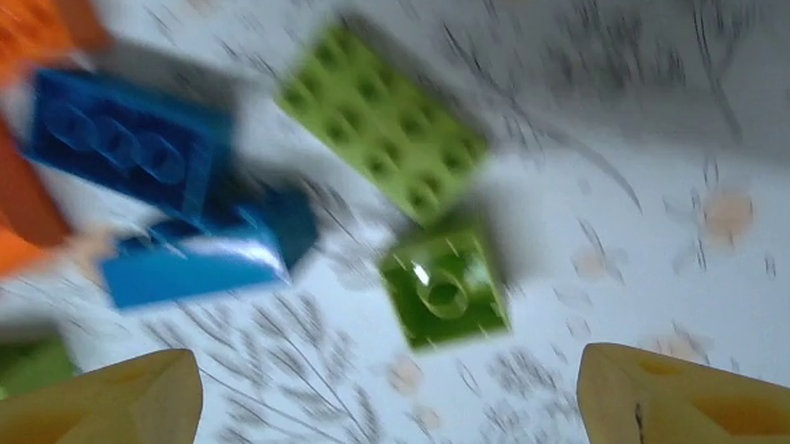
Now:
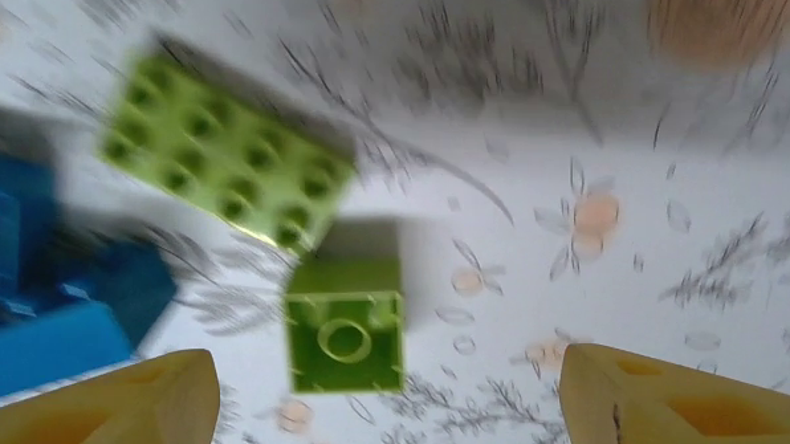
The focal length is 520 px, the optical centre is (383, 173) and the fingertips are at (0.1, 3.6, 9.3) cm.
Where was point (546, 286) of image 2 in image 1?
[669, 279]
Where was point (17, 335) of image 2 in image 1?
[196, 252]
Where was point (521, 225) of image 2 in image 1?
[649, 214]
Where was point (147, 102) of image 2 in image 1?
[331, 62]
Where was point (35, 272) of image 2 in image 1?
[211, 204]
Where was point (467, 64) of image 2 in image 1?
[611, 54]
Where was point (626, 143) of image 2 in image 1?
[766, 143]
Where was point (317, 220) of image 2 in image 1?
[447, 191]
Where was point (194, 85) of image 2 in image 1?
[369, 53]
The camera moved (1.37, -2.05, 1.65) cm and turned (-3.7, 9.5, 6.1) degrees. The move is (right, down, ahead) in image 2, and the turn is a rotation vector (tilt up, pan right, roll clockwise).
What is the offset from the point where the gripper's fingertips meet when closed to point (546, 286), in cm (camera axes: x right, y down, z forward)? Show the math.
Match in image 1: (669, 279)
Lens distortion: small
Corrected for the turn = (669, 279) rotated by (3.7, -9.5, -6.1) degrees = (570, 214)
Shift in y = 214 - 286 = -72 px
Pixels from centre = 214 - 173 = 41 px
Depth = (focal length * move down - pixels from centre * move ahead) / shift = (520 * (-2.05) - 41 * 1.65) / (-72) = (-1066 - 67.65) / (-72) = -1133.65 / (-72) = 15.7 cm
Right of the camera = (x - centre x) * depth / focal length = (546 - 383) * 15.7 / 520 = 4.9 cm
Down from the camera = (y - centre y) * depth / focal length = (286 - 173) * 15.7 / 520 = 3.4 cm
From the fingertips = (right, down, depth) - fingertips = (4.9, 3.4, 15.7) - (0.1, 3.6, 9.3) = (4.8, -0.2, 6.4) cm
Would closing now pinch that exact spot? no
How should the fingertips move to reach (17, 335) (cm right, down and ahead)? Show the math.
Match in image 1: (196, 252)
Lens distortion: small
Corrected for the turn = (196, 252) rotated by (3.7, -9.5, -6.1) degrees = (103, 248)
Shift in y = 248 - 335 = -87 px
Pixels from centre = 248 - 173 = 75 px
Depth = (focal length * move down - pixels from centre * move ahead) / shift = (520 * (-2.05) - 75 * 1.65) / (-87) = (-1066 - 123.75) / (-87) = -1189.75 / (-87) = 13.7 cm
Right of the camera ~ -9.8 cm
Down from the camera ~ 4.4 cm
From the fingertips = (right, down, depth) - fingertips = (-9.8, 4.4, 13.7) - (0.1, 3.6, 9.3) = (-9.9, 0.8, 4.4) cm
Would closing now pinch that exact spot? no
